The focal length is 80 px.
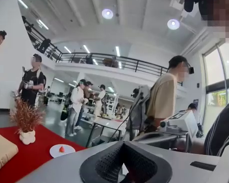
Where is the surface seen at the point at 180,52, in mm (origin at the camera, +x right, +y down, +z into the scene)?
(3894, -2556, 3496)

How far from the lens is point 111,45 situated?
18.296 feet

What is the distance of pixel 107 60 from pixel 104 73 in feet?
3.380

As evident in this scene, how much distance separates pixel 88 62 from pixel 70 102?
10.823 ft

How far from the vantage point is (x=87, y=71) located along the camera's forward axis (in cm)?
380.4

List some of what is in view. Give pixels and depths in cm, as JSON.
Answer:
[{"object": "strawberry", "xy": [61, 149], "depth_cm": 32.9}]

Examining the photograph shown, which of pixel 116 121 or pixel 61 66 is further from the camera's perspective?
pixel 61 66

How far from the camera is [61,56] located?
4721 millimetres

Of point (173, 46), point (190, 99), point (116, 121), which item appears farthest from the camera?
point (173, 46)

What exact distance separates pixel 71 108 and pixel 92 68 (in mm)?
2480

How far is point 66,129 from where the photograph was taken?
1.778m

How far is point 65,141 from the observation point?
0.449 meters

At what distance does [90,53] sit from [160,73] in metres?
4.040

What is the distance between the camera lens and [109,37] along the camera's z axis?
14.716 feet

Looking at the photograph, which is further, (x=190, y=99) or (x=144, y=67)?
(x=144, y=67)

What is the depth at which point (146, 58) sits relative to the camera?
3.835m

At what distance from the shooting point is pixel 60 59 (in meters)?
4.724

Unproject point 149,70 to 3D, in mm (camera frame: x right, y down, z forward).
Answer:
(1736, -1133, 3648)
